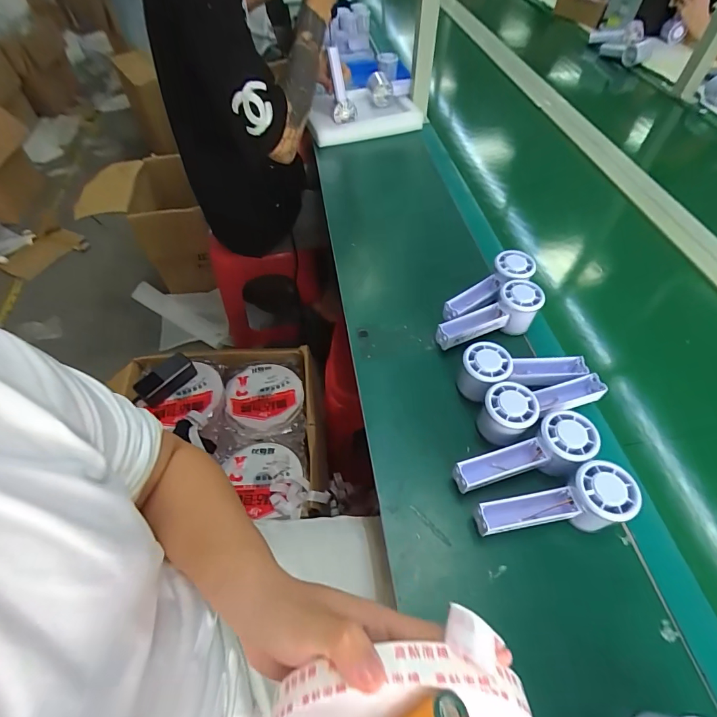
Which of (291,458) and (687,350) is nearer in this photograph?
(291,458)

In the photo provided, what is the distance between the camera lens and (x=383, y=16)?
6.633ft

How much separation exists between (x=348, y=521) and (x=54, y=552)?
16.81 inches

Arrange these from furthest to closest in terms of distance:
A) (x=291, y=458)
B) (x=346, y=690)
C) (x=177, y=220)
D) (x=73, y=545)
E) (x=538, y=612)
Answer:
(x=177, y=220), (x=291, y=458), (x=538, y=612), (x=73, y=545), (x=346, y=690)

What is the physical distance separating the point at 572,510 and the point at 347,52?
4.164ft

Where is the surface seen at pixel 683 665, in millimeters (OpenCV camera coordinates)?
(285, 269, 346)

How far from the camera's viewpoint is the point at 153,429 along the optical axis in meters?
0.371

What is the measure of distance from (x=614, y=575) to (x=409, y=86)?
110.3 centimetres

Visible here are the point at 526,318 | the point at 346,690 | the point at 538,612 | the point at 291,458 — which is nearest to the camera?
the point at 346,690

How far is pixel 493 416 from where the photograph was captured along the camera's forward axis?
0.439 m

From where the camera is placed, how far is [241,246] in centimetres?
113.2

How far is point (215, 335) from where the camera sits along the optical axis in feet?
4.960

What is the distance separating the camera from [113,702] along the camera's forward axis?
0.240m

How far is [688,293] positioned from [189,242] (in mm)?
1989

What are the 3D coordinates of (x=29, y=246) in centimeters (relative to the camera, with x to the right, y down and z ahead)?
(-166.4, -56.8, 199.9)

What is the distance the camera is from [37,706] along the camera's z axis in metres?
0.199

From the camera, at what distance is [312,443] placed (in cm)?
91.1

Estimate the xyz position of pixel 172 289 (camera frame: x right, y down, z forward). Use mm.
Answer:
(-772, -286, 1641)

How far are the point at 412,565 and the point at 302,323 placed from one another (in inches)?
41.46

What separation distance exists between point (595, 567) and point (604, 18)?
1795mm

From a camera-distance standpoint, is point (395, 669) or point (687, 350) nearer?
point (395, 669)

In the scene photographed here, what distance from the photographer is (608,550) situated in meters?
0.404
